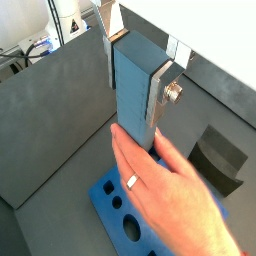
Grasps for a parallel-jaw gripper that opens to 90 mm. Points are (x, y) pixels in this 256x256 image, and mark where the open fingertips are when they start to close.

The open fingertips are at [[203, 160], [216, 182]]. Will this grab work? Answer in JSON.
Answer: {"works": false, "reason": "too_narrow"}

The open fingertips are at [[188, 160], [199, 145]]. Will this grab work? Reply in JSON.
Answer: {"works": false, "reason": "off_balance"}

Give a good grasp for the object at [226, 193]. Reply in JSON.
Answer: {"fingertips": [[198, 174], [215, 162]]}

